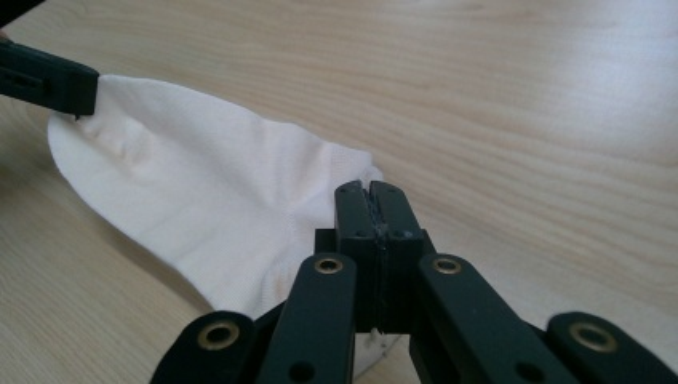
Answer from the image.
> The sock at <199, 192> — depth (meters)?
Approx. 0.174m.
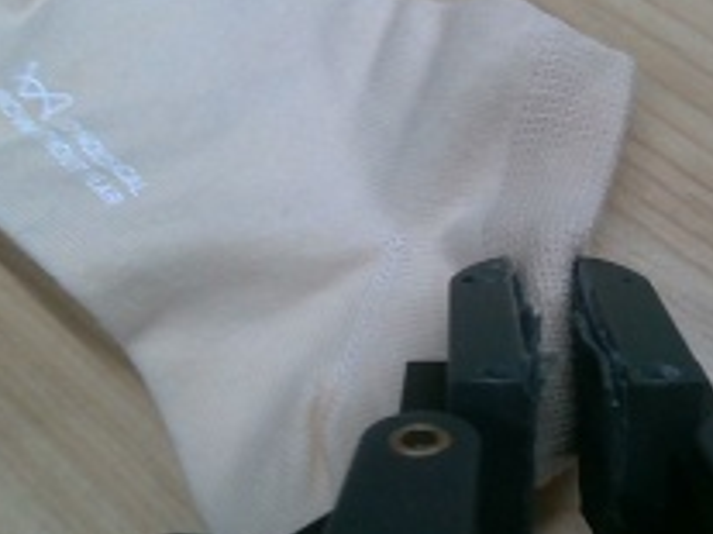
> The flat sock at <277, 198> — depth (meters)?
Approx. 0.112m.
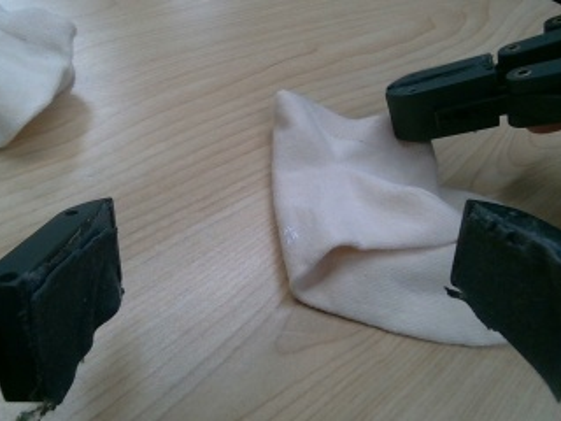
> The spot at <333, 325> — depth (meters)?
Approx. 0.132m.
